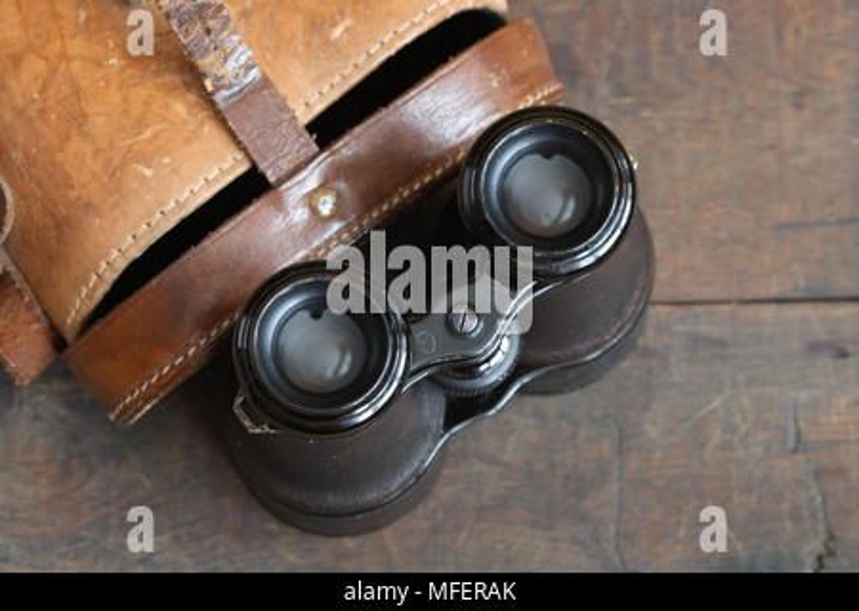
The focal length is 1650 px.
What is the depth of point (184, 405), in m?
0.449
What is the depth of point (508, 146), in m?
0.383
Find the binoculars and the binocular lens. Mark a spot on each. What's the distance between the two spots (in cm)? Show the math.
Binoculars: pixel (457, 356), depth ≈ 40.0 cm
Binocular lens: pixel (548, 188), depth ≈ 38.8 cm
Gap across the image ≈ 4.5 cm
Depth gap = 40.0 - 38.8 = 1.2 cm
Total distance = sqrt(gap across the image^2 + depth gap^2) = sqrt(4.5^2 + 1.2^2) = 4.7 cm
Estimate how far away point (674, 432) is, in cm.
45.2
